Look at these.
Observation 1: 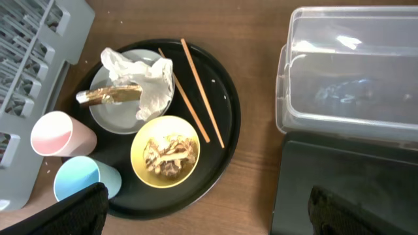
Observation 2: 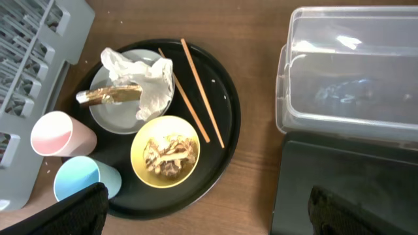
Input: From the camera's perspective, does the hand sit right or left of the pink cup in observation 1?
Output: Right.
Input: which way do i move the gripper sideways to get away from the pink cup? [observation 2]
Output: Right.
